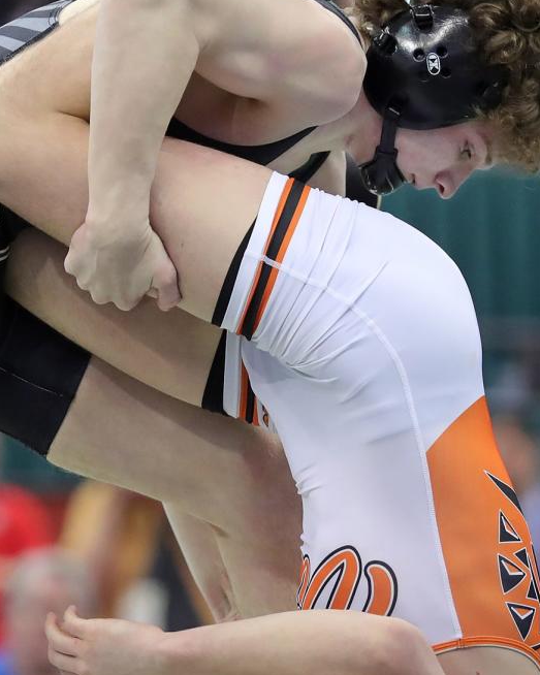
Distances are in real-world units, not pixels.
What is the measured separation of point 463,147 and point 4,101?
0.74m

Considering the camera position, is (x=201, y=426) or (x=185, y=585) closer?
(x=201, y=426)

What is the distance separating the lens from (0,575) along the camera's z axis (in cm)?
1194

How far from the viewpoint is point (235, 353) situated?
5.91m

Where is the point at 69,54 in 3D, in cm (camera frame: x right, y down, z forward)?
(-28, -40, 561)

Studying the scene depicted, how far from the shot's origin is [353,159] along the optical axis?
20.1 feet

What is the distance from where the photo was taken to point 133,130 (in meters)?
5.24

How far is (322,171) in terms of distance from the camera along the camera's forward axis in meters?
6.12

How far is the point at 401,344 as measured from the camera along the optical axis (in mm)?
5417

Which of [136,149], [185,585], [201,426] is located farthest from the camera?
[185,585]

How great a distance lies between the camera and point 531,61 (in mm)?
5858

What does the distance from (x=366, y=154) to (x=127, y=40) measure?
2.95 feet

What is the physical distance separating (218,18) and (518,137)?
85 cm

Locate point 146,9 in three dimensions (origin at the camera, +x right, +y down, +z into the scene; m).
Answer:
(-0.16, -0.43, 5.17)

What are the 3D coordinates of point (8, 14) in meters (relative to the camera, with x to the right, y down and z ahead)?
(-1.05, -1.29, 15.80)

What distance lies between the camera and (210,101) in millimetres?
5718

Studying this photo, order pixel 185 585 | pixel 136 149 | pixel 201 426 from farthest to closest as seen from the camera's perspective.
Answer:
1. pixel 185 585
2. pixel 201 426
3. pixel 136 149

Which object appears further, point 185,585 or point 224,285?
point 185,585

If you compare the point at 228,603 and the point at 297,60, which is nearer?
the point at 297,60

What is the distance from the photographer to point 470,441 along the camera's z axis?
549 centimetres

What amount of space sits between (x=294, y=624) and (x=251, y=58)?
2.67ft

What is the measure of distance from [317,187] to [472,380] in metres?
0.66

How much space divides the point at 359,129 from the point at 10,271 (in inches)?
23.6
